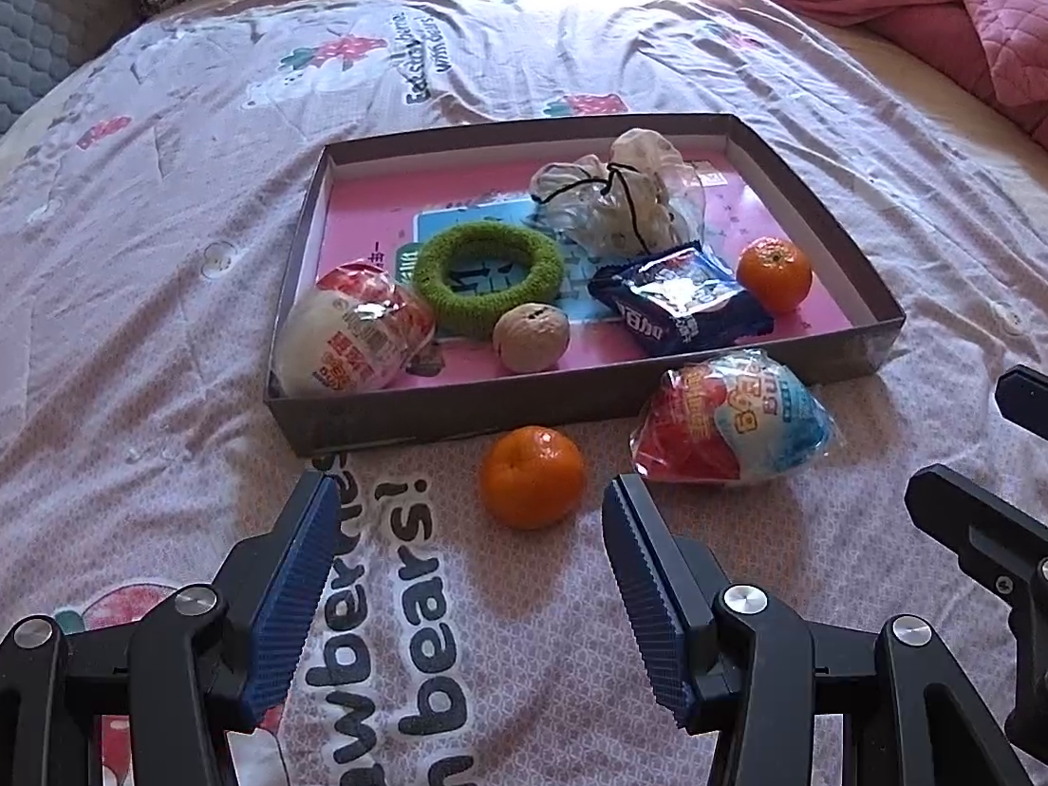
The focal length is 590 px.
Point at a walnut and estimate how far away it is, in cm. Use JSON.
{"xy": [530, 336], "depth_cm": 24.7}
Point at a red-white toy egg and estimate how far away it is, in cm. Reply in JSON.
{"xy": [354, 344], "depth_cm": 22.9}
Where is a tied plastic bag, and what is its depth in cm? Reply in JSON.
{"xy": [618, 192], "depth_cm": 29.8}
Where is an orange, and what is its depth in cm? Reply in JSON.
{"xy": [775, 274], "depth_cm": 26.0}
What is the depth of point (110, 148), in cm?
46.9
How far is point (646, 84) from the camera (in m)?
0.48
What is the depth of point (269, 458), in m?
0.24
